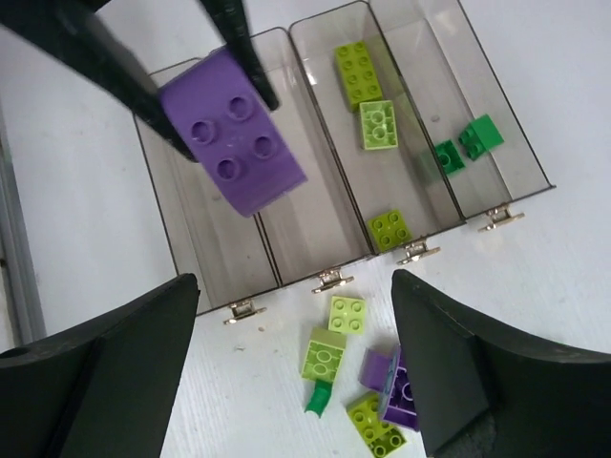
Starting at the yellow-green two-by-two studded brick seen at column 327, row 345 in the picture, which horizontal direction leads toward the purple lego seen at column 213, row 107, right or left?
(a) right (b) left
=> (b) left
After mirroring the image left-to-right, is the purple lego seen at column 213, row 107 on the left or right side?
(a) left (b) right
=> (b) right
If the purple lego seen at column 213, row 107 and the yellow-green two-by-two studded brick seen at column 327, row 345 were towed in a line straight toward the camera, would the purple lego seen at column 213, row 107 be in front?
(a) yes (b) no
=> (a) yes
First claim: the purple lego seen at column 213, row 107 is closer to the camera than the yellow-green lego seen at column 355, row 67. Second claim: the yellow-green lego seen at column 355, row 67 is closer to the camera than the purple lego seen at column 213, row 107. Which should be rejected, the first claim or the second claim?
(a) the second claim (b) the first claim
=> (a) the second claim
